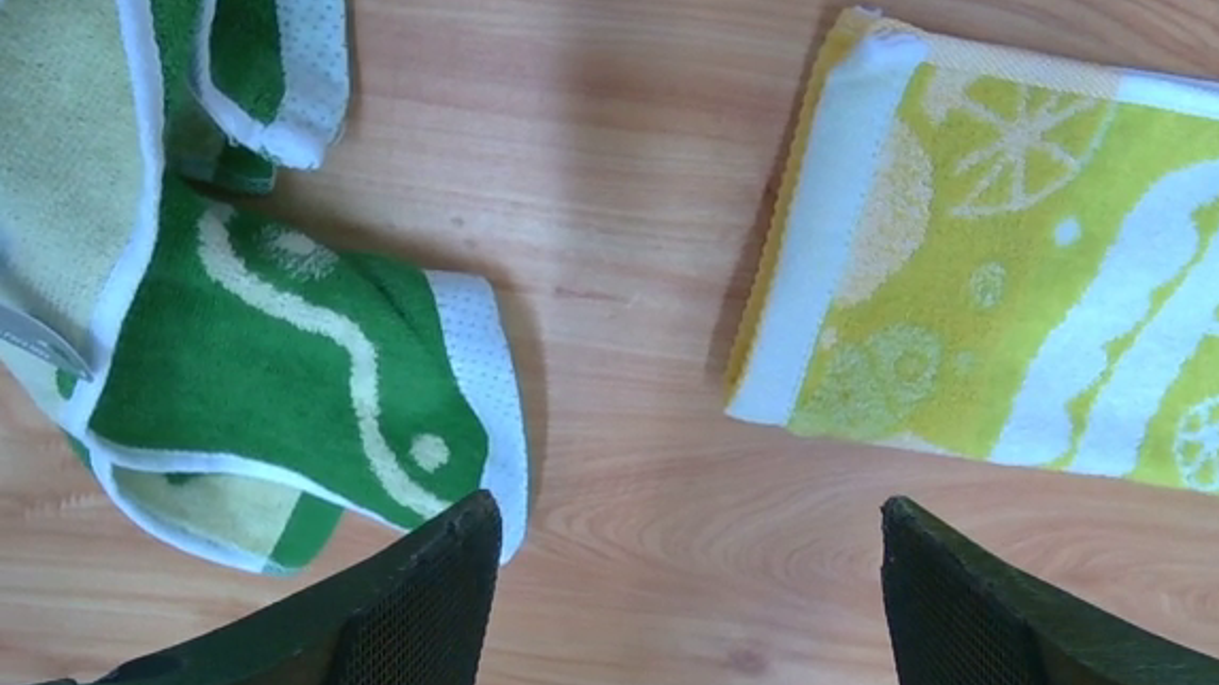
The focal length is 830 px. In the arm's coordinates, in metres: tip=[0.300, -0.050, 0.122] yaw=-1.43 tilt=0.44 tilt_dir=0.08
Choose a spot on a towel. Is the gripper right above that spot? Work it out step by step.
Towel: pixel (1037, 260)
Going straight down, the gripper lands at: (680, 318)
Gap right in the image ≈ 0.102 m
Gap up in the image ≈ 0.021 m
Image right, in the arm's axes = (cos(yaw), sin(yaw)) = (cos(-1.43), sin(-1.43)) = (0.140, -0.990)
Image up, in the arm's axes = (-sin(yaw), cos(yaw)) = (0.990, 0.140)
Move = gap right × image right + gap up × image up = 0.102 × (0.140, -0.990) + 0.021 × (0.990, 0.140) = (0.035, -0.098) m
Goal = tip + move = (0.300, -0.050) + (0.035, -0.098) = (0.335, -0.148) m
Distance to move = √(0.035² + (-0.098)²) = 0.104 m
Lined up (within 0.02 m)? 0.104 ≥ 0.02, so no
